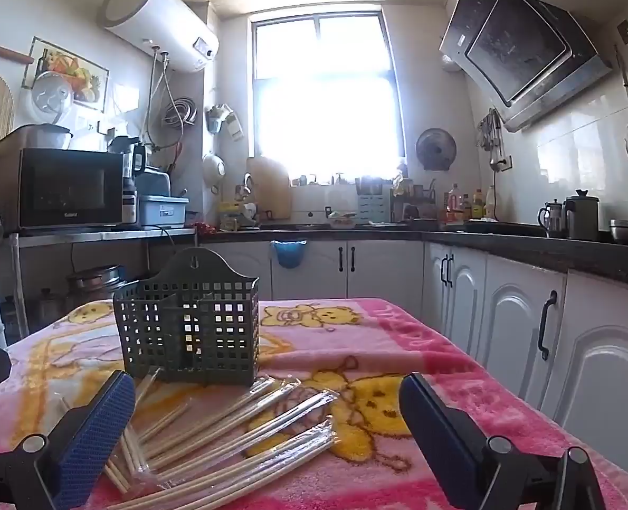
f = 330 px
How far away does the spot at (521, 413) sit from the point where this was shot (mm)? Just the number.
260

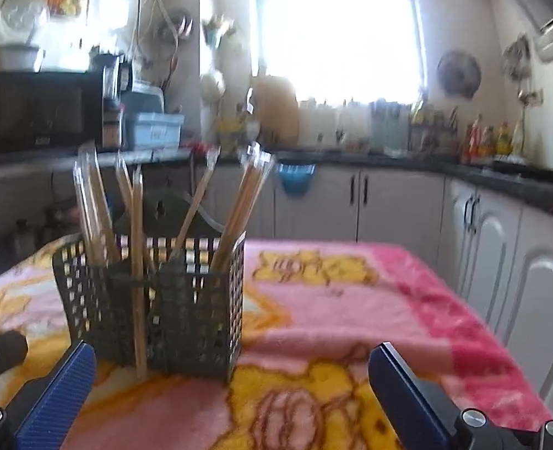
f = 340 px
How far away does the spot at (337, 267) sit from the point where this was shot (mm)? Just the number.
584

